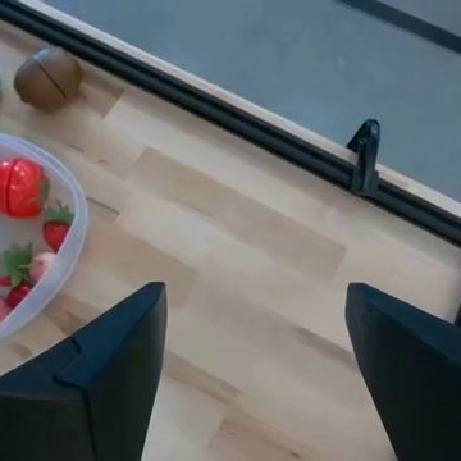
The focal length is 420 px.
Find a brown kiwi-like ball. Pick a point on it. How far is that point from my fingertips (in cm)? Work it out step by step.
Where the fingertips would meet: pixel (269, 301), depth ~ 10.9 cm
Brown kiwi-like ball: pixel (49, 74), depth ~ 39.0 cm
Ahead = object depth - fingertip depth = 39.0 - 10.9 = 28.1 cm
Right of the fingertips ~ -18.0 cm
Down from the fingertips ~ -16.5 cm
Straight-line distance = sqrt(ahead**2 + right**2 + down**2) = sqrt(28.1**2 + (-18.0)**2 + (-16.5)**2) = 37.2 cm
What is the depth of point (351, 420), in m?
0.354
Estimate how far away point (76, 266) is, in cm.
38.4
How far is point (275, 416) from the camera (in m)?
0.354
